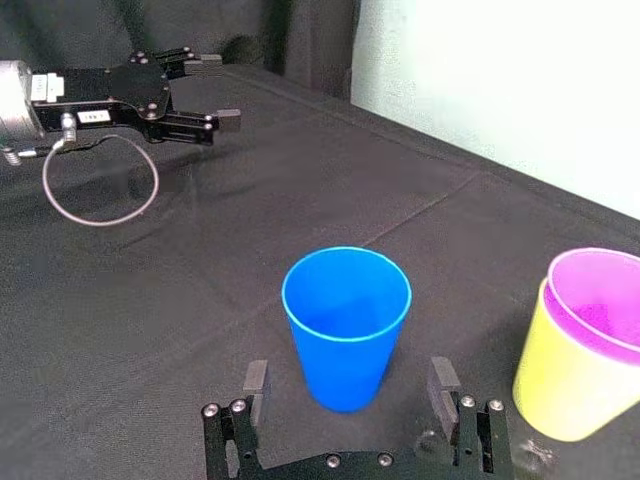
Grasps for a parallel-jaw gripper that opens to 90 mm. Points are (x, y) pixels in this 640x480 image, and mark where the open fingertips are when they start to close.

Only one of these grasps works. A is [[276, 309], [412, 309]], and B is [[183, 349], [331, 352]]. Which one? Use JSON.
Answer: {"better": "A", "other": "slips"}

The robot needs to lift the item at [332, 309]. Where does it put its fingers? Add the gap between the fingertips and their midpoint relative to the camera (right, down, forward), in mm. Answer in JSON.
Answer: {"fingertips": [[266, 322], [424, 329]], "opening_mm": 86, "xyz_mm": [11, 43, 213]}

